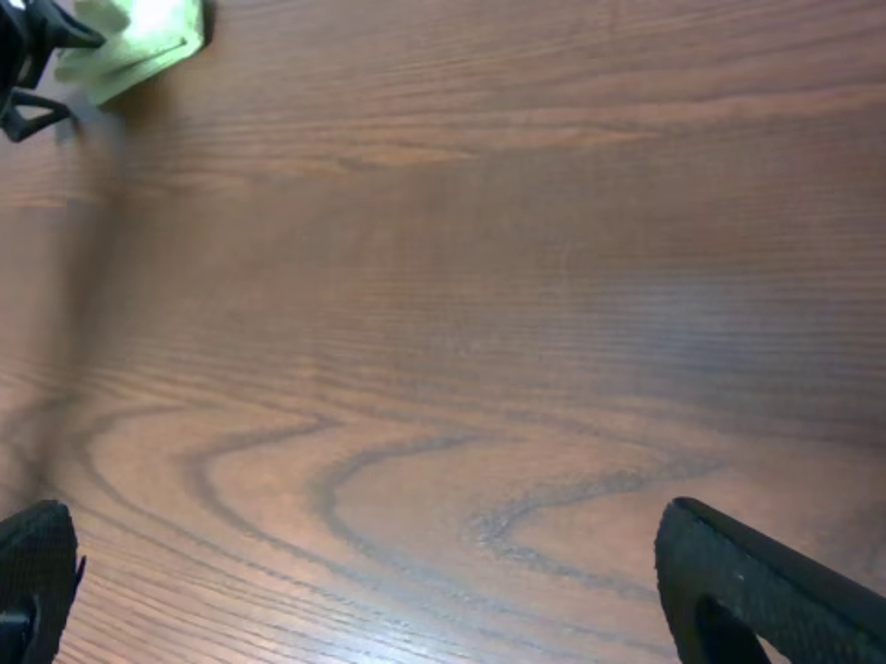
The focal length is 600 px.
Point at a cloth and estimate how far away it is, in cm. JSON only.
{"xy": [150, 28], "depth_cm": 56.5}
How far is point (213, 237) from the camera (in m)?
0.463
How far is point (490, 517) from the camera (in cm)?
29.3
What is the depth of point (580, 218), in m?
0.334
